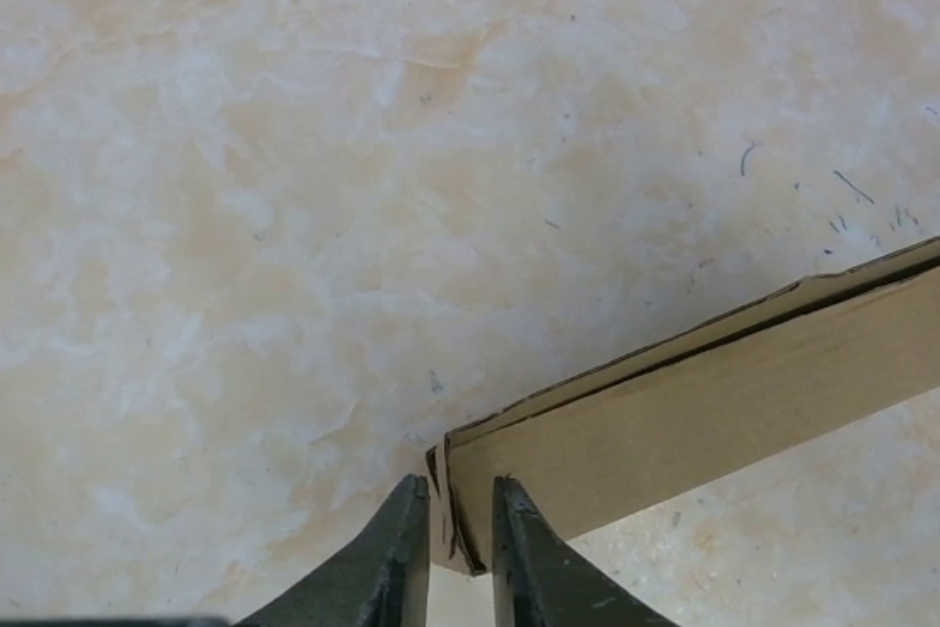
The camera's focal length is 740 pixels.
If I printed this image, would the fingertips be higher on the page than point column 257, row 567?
yes
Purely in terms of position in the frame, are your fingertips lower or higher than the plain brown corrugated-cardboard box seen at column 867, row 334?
lower
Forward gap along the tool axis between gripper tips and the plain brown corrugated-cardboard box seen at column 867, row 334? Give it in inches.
2.1
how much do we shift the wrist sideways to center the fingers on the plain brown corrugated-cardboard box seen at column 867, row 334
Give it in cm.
right: 10.5
